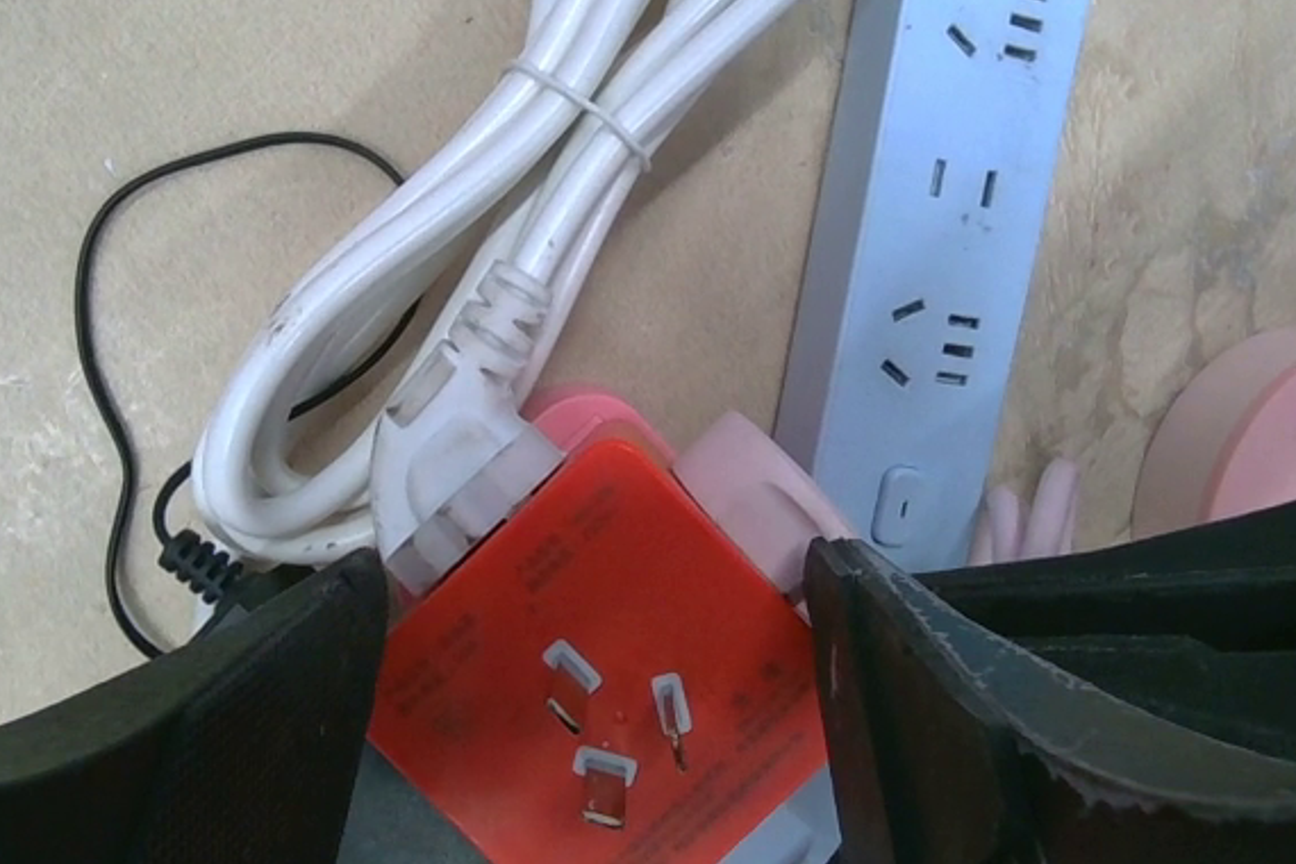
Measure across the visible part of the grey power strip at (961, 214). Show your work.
Real span ≈ 4.8 cm
Edge pixels: (823, 186), (1039, 231)
Span in the image = sqrt((1039 - 823)^2 + (231 - 186)^2) = 221 px
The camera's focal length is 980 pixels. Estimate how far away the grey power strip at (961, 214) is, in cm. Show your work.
Depth = focal length * real span / span in the image = 980 * 4.8 / 221 = 21.3 cm
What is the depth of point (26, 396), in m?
0.188
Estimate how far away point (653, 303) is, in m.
0.220
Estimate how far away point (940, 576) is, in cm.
17.5
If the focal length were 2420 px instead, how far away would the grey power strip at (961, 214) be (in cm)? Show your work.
Depth = focal length * real span / span in the image = 2420 * 4.8 / 221 = 52.6 cm
